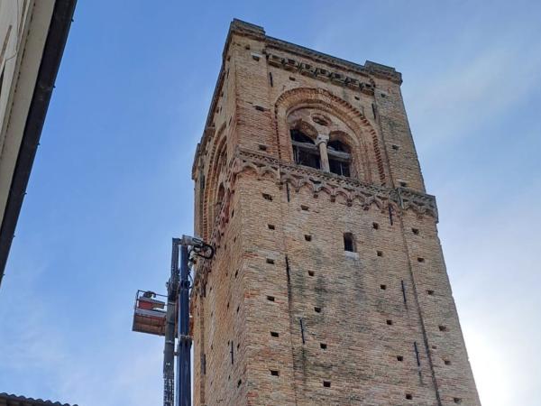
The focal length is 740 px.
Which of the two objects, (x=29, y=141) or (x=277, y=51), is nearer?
(x=29, y=141)

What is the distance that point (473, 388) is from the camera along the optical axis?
600 inches

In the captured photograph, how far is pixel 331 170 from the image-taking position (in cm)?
1975

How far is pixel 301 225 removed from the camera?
658 inches

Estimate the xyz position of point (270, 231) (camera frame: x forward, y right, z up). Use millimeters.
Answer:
(16157, -10, -624)

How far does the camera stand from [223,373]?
1586 centimetres

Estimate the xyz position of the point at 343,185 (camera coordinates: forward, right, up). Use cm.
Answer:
(1817, 181, 43)

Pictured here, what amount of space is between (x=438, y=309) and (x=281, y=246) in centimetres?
381

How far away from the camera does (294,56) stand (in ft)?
70.1

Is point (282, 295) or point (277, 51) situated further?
point (277, 51)

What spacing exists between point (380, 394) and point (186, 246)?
23.7ft

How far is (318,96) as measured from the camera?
822 inches

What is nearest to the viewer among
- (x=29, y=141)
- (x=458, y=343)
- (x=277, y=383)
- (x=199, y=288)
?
(x=29, y=141)

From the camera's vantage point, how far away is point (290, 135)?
65.2ft

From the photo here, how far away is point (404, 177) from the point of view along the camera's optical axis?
63.6ft

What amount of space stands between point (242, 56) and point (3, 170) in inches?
520

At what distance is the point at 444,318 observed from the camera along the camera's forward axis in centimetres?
1628

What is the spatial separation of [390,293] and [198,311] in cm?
592

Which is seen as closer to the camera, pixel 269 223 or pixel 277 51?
pixel 269 223

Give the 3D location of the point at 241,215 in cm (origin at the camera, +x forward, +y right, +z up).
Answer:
(1636, -65, -27)

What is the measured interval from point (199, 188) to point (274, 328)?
376 inches

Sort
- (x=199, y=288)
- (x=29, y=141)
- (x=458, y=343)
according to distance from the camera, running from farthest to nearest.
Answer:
(x=199, y=288)
(x=458, y=343)
(x=29, y=141)

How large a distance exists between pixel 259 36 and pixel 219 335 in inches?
351
